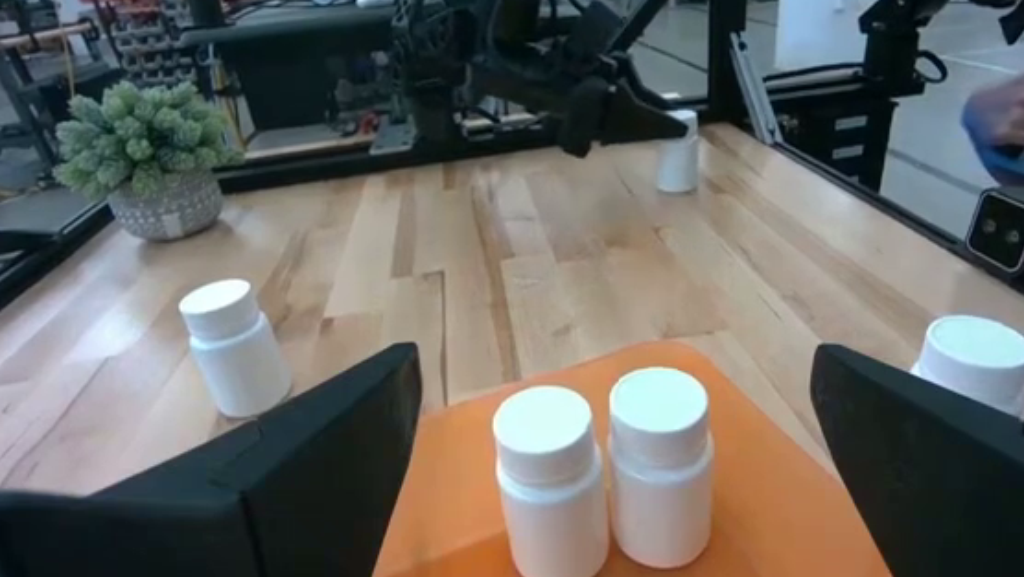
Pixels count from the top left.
> Turn the image a quarter turn counterclockwise. Which of the plant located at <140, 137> or the bottle located at <549, 471> would then be further right?
(1) the plant (2) the bottle
2
> Suppose a depth sensor's output is colored so far things are bright and near things are dark. Which of the plant or the bottle located at <549, 471> shows up darker?
(1) the bottle (2) the plant
1
> In a Cartesian frame with y pointing up over the image, would subtracting the y of the white cap located at <660, 432> from the y of the plant give a negative or positive number?
(1) positive (2) negative
1
> Slicing the image top to bottom at a point between the bottle located at <549, 471> and the plant, would the plant be in the right or left half?
(1) right (2) left
2
> To pass between the plant and the bottle located at <549, 471> without going around either, which side of the bottle located at <549, 471> should the fingers skim past, left or right?
(1) left (2) right
1
